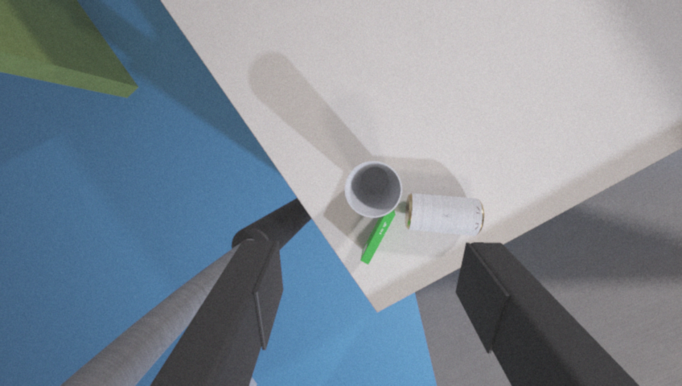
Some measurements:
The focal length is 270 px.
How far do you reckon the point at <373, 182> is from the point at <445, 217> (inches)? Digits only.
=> 5.6
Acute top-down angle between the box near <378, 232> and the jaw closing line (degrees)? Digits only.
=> 65
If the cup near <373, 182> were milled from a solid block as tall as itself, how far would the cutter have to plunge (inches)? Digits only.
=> 4.8
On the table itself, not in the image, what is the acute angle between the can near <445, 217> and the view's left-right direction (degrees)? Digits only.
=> 3
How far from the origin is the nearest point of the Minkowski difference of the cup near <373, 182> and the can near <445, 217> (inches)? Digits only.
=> 1.3
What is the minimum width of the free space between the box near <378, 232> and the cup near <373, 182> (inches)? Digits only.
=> 0.7
